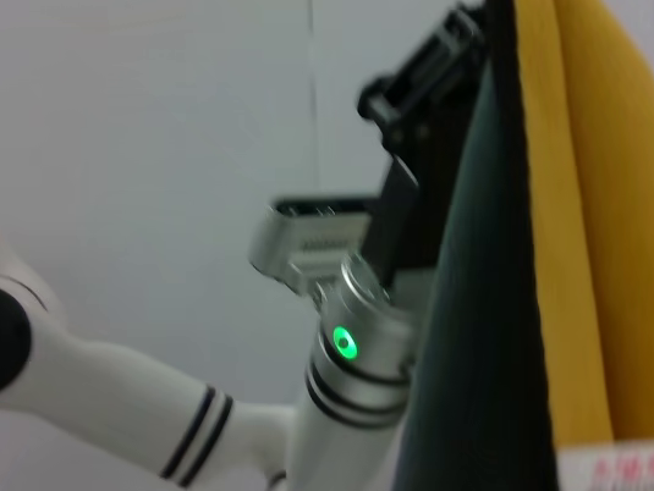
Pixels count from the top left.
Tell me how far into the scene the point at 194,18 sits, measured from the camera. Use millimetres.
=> 769 mm
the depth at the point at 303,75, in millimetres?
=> 779 mm
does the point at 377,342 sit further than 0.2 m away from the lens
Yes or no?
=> Yes
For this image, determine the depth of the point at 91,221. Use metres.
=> 0.722 m
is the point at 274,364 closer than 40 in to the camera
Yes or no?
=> Yes
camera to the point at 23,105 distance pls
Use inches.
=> 28.6 in
